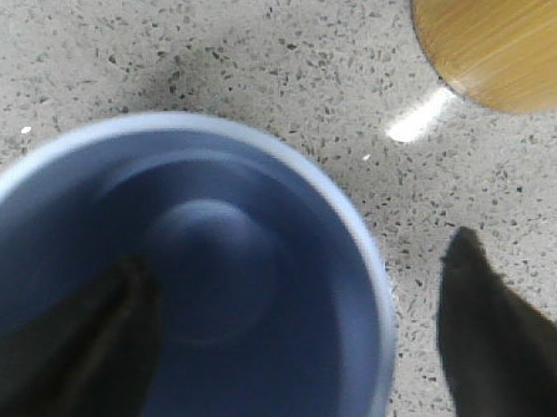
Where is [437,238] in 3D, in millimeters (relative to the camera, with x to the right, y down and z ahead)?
(56, 11, 215)

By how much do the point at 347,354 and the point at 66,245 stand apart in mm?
69

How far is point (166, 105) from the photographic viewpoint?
0.21 metres

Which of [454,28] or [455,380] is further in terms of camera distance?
[454,28]

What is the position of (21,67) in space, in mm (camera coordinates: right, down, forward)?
(-85, -47, 207)

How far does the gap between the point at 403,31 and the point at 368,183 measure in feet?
0.18

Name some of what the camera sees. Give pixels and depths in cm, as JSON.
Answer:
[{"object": "cup", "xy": [181, 270], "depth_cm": 20.2}]

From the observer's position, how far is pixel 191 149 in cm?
13.8

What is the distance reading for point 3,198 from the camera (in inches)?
4.20

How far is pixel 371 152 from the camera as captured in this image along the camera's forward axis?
213 millimetres

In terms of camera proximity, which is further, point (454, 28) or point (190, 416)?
point (454, 28)

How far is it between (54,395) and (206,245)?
0.402 ft

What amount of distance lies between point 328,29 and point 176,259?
95 mm

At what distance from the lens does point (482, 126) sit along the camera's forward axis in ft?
0.71

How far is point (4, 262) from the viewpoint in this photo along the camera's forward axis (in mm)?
120

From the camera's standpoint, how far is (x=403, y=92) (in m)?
0.21

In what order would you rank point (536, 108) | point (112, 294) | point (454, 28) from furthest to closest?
point (536, 108), point (454, 28), point (112, 294)

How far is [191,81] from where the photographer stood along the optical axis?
210 millimetres
